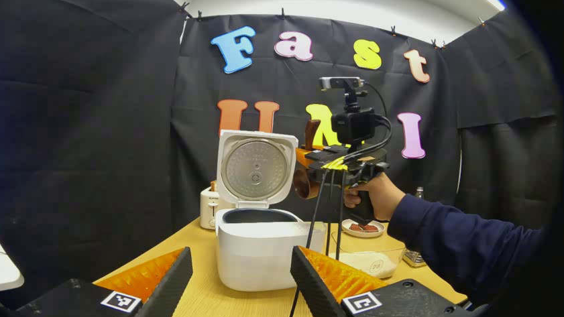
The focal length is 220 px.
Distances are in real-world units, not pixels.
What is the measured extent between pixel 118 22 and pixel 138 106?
492mm

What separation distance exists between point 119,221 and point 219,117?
30.83 inches

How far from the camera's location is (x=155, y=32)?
76.8cm

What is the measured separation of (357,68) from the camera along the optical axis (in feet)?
3.718

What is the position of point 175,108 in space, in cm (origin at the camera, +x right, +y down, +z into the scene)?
(-56.7, -31.2, 101.9)

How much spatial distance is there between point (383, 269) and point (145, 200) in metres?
1.026

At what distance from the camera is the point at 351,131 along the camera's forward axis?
1.046 feet

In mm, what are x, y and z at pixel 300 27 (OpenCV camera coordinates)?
(156, -949, 1126)

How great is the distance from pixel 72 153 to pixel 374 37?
177.9 centimetres

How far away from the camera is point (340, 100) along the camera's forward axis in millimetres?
1150

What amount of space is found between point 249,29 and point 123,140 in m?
1.032

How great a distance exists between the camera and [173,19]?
2.822 feet

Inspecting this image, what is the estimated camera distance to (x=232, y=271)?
13.77 inches

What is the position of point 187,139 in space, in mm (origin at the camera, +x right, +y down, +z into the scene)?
(-491, -113, 1035)

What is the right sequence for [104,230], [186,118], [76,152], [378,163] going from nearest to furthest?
1. [378,163]
2. [76,152]
3. [104,230]
4. [186,118]

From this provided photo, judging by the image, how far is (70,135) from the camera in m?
0.476

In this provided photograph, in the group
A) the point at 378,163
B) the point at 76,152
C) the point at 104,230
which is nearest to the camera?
the point at 378,163

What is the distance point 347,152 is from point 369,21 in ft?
4.806

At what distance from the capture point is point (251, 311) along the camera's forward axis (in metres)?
0.308

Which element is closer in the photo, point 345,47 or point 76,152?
point 76,152

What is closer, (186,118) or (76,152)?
(76,152)

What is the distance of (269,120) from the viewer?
3.682ft
